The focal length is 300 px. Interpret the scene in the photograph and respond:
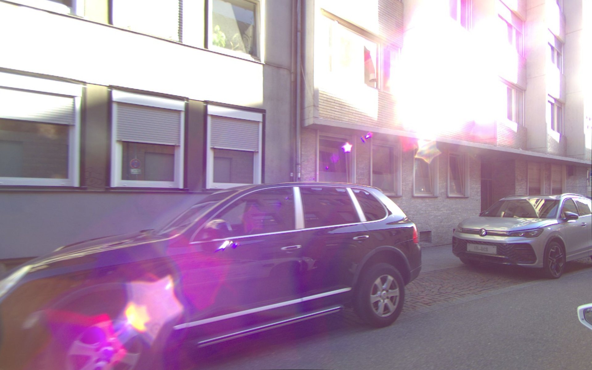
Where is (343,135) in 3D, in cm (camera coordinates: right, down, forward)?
(116, -128, 787)

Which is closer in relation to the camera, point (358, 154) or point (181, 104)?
point (181, 104)

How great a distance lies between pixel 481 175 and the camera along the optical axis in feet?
42.5

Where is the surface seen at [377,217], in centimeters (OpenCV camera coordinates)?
(101, 38, 388)

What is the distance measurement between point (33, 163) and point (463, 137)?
16973 mm

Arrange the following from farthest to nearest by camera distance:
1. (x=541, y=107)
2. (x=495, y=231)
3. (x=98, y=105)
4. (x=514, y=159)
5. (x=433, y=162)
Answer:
1. (x=541, y=107)
2. (x=514, y=159)
3. (x=433, y=162)
4. (x=495, y=231)
5. (x=98, y=105)

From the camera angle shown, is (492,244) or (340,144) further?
(340,144)

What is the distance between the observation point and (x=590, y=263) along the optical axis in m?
7.04

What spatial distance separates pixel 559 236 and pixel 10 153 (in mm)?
18785

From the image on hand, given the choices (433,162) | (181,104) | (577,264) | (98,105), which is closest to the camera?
(98,105)

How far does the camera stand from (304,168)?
7054 millimetres

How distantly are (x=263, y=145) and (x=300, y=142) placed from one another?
93cm

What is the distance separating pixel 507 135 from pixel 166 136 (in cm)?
1186

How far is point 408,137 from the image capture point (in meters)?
8.61

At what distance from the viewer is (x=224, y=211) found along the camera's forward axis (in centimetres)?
299

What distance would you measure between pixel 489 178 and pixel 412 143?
20.6 feet

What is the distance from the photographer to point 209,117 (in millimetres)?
5990

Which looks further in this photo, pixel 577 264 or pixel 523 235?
pixel 577 264

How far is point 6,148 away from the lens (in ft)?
41.7

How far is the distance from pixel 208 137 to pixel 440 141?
6786 mm

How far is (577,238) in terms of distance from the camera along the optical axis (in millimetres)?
6575

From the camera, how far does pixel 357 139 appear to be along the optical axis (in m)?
7.97

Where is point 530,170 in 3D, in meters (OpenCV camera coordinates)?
(10.18, -0.72, 13.30)
